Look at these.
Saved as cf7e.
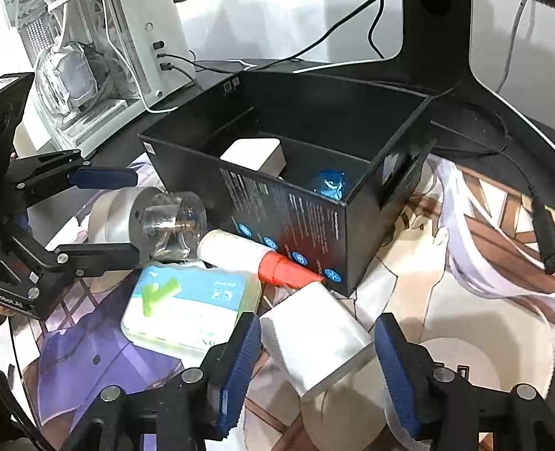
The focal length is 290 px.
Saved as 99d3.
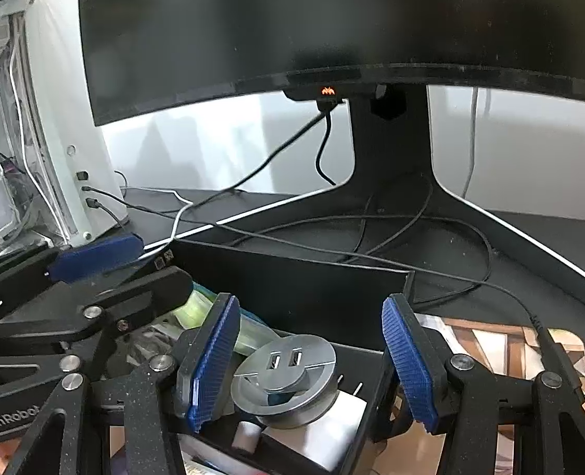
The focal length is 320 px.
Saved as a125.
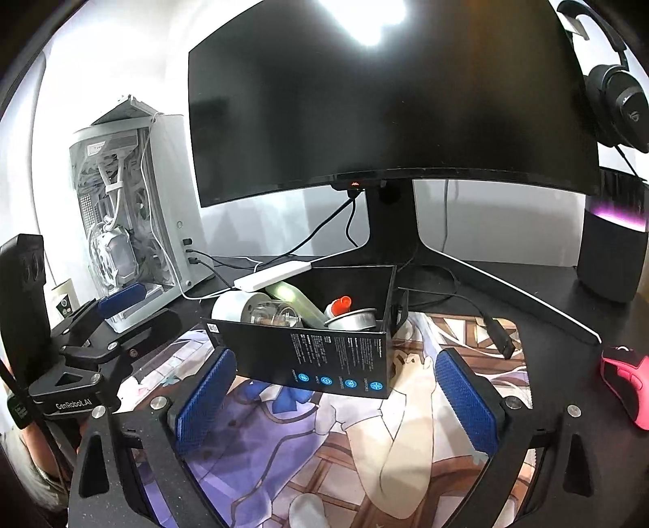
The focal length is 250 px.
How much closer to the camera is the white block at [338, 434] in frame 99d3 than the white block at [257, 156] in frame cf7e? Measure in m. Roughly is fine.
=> 0.08 m
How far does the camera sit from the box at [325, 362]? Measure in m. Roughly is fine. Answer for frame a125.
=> 0.19 m
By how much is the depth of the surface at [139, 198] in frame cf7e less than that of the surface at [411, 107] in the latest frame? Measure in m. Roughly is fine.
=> 0.04 m
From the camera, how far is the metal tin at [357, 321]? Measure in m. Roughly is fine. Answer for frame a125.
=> 0.23 m
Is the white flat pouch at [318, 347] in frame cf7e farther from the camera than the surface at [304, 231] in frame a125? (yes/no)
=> No
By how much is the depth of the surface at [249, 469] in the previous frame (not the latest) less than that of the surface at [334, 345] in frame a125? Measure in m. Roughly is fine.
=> 0.09 m
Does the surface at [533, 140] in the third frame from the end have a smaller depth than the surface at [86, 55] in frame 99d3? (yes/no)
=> Yes
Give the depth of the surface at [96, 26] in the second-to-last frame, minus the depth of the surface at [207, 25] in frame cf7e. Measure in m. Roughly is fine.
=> -0.50 m
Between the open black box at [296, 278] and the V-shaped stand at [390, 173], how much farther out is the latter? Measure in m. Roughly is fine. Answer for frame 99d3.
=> 0.15 m
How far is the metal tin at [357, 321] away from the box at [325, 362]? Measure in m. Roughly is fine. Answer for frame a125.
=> 0.06 m
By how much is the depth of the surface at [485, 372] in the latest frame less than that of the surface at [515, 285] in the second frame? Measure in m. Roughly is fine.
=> 0.03 m
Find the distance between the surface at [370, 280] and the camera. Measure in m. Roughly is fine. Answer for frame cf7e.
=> 0.16 m
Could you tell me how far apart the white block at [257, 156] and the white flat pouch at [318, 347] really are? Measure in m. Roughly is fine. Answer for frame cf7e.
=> 0.15 m
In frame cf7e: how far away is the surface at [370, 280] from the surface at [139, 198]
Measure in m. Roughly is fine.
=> 0.15 m
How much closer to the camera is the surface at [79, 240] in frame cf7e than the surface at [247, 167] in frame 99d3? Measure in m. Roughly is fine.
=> 0.43 m
